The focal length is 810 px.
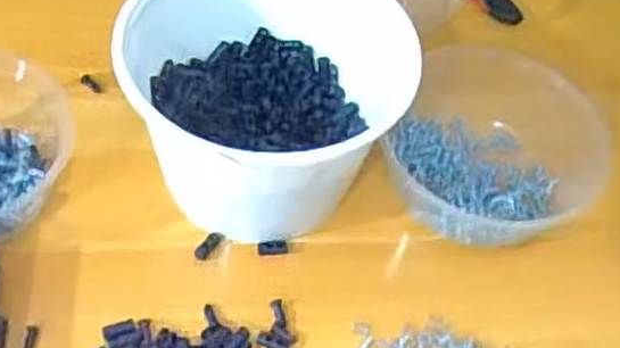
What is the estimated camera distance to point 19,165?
0.510m

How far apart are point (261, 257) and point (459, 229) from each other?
122 mm

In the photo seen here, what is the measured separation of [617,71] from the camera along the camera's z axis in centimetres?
62.1

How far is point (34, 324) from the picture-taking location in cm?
45.8

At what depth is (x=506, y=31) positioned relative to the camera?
640 millimetres

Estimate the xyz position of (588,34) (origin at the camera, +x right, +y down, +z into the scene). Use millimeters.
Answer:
(214, -107, 640)

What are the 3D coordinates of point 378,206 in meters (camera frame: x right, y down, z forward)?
(0.046, 0.022, 0.553)

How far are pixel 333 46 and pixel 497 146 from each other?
0.132 metres

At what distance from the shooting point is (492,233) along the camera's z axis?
499 mm

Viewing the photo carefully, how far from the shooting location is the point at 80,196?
513 millimetres

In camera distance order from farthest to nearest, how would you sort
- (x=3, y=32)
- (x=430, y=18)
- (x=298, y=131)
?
(x=430, y=18) → (x=3, y=32) → (x=298, y=131)

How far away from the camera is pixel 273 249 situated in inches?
19.65

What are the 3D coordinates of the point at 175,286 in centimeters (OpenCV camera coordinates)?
(-8.0, 6.7, 48.2)

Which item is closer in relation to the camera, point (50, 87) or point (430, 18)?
point (50, 87)

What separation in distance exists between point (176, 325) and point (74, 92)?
0.622 feet

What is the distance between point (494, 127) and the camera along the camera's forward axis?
1.818 ft

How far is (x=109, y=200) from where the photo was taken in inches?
20.35

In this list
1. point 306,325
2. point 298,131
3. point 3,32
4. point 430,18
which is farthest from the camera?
point 430,18

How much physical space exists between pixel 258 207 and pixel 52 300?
0.433 feet

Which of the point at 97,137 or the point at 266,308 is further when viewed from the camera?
the point at 97,137

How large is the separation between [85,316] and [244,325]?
0.091 meters

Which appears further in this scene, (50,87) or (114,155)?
(114,155)

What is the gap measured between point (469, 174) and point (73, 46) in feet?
0.948
